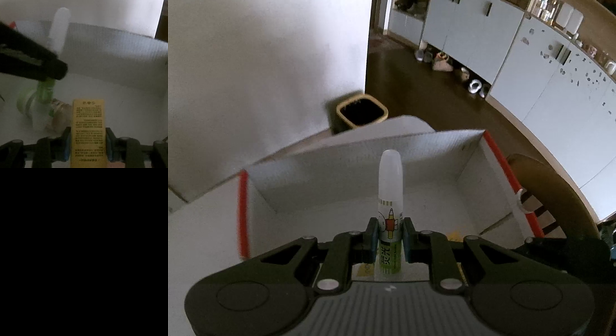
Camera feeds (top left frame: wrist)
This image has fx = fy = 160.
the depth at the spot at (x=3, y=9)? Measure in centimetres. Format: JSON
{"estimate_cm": 90}
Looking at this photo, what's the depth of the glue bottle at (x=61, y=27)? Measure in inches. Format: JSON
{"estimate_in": 6}
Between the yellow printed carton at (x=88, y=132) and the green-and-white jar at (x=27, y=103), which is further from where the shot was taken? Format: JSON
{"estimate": "green-and-white jar"}
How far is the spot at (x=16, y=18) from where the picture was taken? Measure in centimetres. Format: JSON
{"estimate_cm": 97}
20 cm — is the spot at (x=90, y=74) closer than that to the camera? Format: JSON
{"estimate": false}
